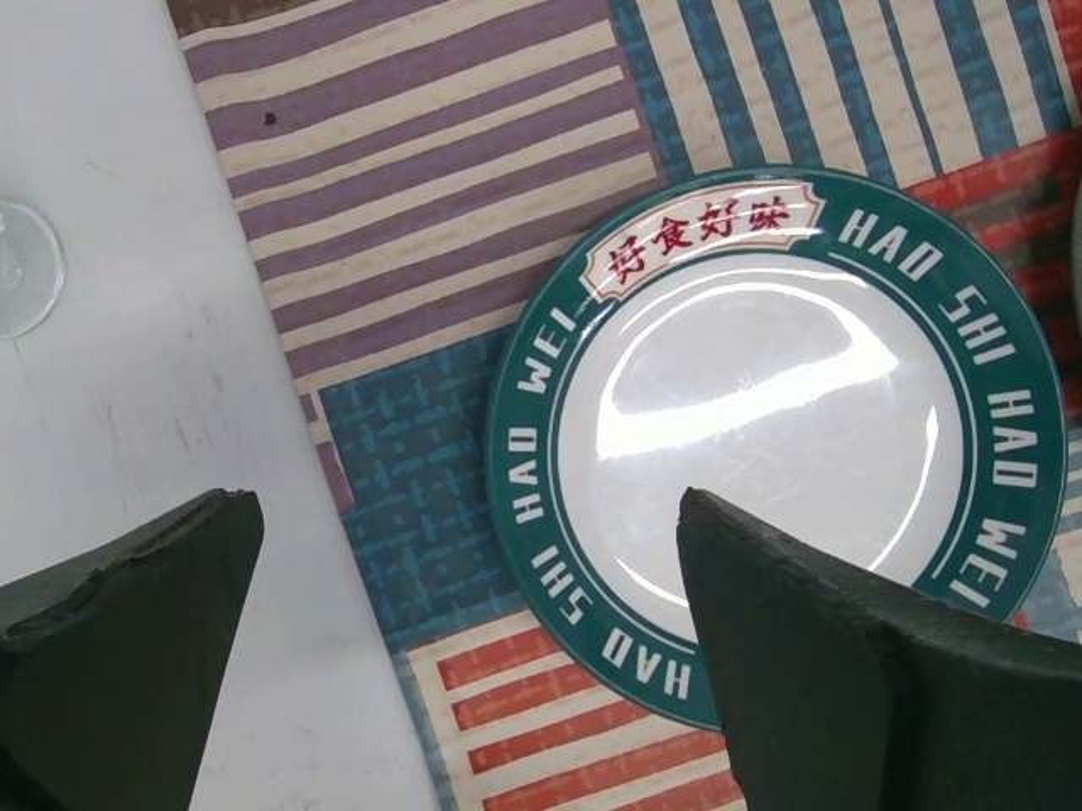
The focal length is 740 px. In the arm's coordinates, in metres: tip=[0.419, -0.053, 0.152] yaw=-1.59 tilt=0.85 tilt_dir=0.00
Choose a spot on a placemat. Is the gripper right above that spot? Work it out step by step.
Placemat: pixel (437, 127)
Where the gripper would land: (475, 453)
Offset right in the picture ≈ -0.014 m
Offset up in the picture ≈ 0.125 m
Picture right, in the arm's axes = (cos(yaw), sin(yaw)) = (cos(-1.59), sin(-1.59)) = (-0.019, -1.000)
Picture up, in the arm's axes = (-sin(yaw), cos(yaw)) = (1.000, -0.019)
Move = offset right * picture right + offset up * picture up = -0.014 * (-0.019, -1.000) + 0.125 * (1.000, -0.019) = (0.125, 0.012) m
Goal = tip + move = (0.419, -0.053) + (0.125, 0.012) = (0.544, -0.041) m
Length of the move = sqrt(0.125^2 + 0.012^2) = 0.126 m
Lined up (within 0.02 m)? 0.126 >= 0.02, so no
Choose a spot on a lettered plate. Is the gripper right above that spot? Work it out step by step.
Lettered plate: pixel (780, 347)
Where the gripper would land: (475, 453)
Offset right in the picture ≈ 0.112 m
Offset up in the picture ≈ 0.040 m
Picture right, in the arm's axes = (cos(yaw), sin(yaw)) = (cos(-1.59), sin(-1.59)) = (-0.019, -1.000)
Picture up, in the arm's axes = (-sin(yaw), cos(yaw)) = (1.000, -0.019)
Move = offset right * picture right + offset up * picture up = 0.112 * (-0.019, -1.000) + 0.040 * (1.000, -0.019) = (0.038, -0.113) m
Goal = tip + move = (0.419, -0.053) + (0.038, -0.113) = (0.457, -0.166) m
Length of the move = sqrt(0.038^2 + (-0.113)^2) = 0.119 m
Lined up (within 0.02 m)? 0.119 >= 0.02, so no
